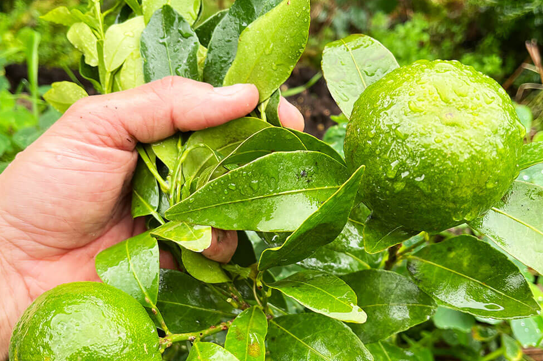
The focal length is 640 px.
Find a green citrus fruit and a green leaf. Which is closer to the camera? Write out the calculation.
Green citrus fruit: pixel (433, 144), depth ~ 22.3 cm
Green leaf: pixel (264, 193), depth ~ 25.1 cm
Depths: 22.3 < 25.1
Closer to the camera: green citrus fruit
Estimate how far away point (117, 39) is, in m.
0.33
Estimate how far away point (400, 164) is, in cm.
22.8
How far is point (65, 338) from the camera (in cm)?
23.9
